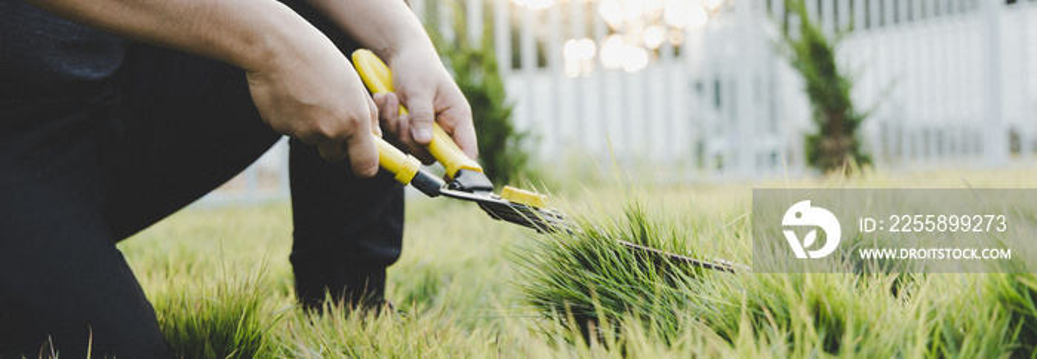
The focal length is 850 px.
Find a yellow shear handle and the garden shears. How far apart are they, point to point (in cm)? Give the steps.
Yellow shear handle: pixel (439, 135), depth ≈ 82.0 cm
Garden shears: pixel (474, 177), depth ≈ 77.8 cm
Gap across the image ≈ 5.4 cm
Depth gap = 82.0 − 77.8 = 4.2 cm
Straight-line distance = √(gap across the image² + depth gap²) = √(5.4² + 4.2²) = 6.8 cm
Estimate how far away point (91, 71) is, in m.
0.75
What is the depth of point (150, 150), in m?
0.81
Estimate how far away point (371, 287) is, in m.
0.90
